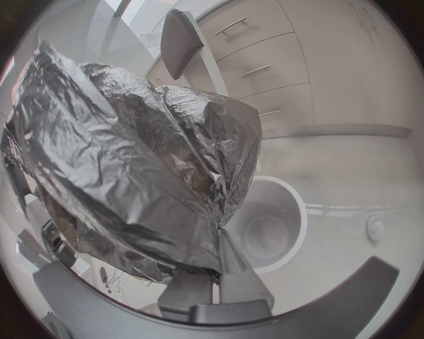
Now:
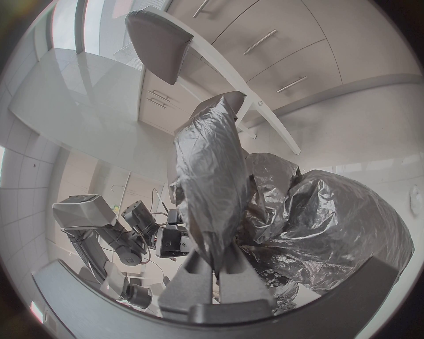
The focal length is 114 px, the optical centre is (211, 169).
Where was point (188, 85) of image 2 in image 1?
[186, 85]
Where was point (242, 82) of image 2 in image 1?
[224, 91]
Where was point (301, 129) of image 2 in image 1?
[268, 153]
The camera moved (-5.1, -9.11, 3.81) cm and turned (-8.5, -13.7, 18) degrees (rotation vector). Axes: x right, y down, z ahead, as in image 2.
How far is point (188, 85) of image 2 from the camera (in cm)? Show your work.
Same point in image 1: (186, 85)
Lens distortion: too large to triangulate
Depth by eye ≈ 46.7 cm
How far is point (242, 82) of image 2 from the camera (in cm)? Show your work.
Same point in image 1: (224, 91)
Lens distortion: too large to triangulate
Depth by eye ≈ 24.2 cm
